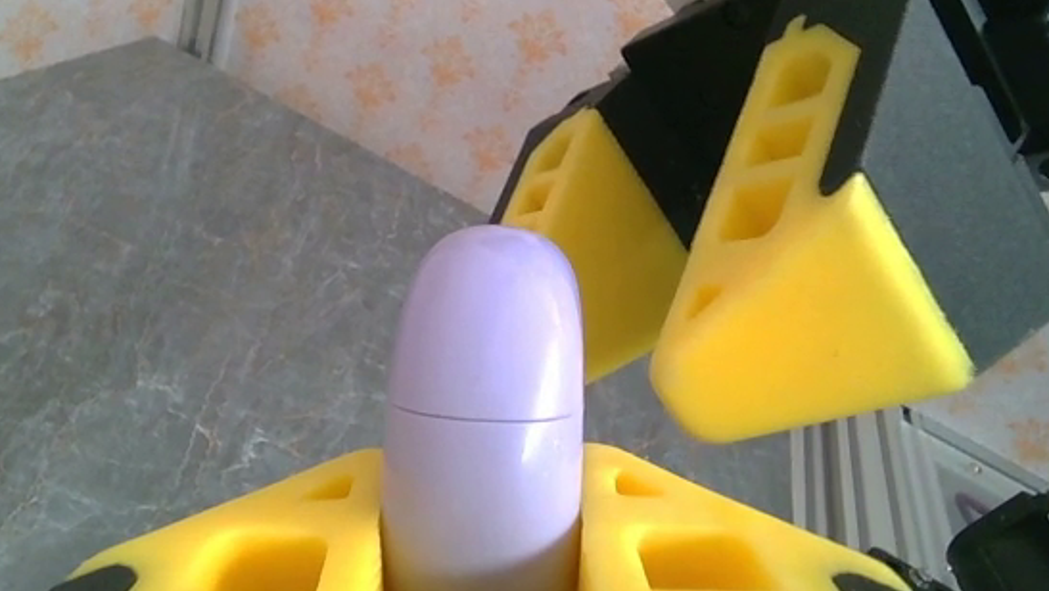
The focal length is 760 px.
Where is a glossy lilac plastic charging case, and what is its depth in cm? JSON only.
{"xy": [484, 455], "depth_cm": 6.7}
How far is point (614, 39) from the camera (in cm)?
67.3
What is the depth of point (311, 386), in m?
0.471
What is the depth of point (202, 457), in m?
0.404
